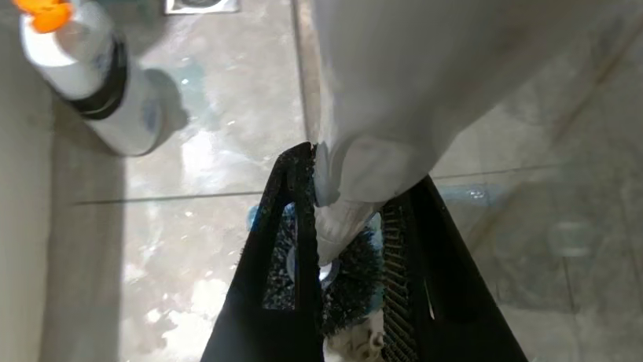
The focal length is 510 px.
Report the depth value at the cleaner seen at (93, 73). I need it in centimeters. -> 41.5 centimeters
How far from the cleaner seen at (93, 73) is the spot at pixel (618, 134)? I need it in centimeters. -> 58.7 centimeters
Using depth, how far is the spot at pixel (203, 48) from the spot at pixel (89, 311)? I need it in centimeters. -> 33.9 centimeters
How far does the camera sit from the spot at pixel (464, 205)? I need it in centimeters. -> 59.0 centimeters
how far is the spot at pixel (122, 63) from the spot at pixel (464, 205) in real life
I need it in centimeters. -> 39.5 centimeters
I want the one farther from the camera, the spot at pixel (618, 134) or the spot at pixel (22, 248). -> the spot at pixel (618, 134)
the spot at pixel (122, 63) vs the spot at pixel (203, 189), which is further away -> the spot at pixel (203, 189)
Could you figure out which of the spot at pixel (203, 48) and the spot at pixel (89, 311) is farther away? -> the spot at pixel (203, 48)
